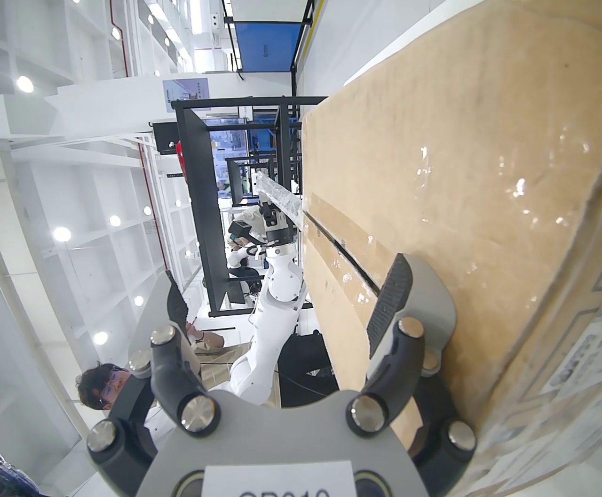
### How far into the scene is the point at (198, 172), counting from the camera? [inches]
32.5

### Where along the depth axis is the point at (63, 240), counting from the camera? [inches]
130.8

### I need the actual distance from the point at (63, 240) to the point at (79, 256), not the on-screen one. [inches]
15.2

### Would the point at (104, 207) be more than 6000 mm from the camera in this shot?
no

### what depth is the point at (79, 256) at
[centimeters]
361.2

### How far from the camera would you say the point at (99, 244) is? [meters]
4.008

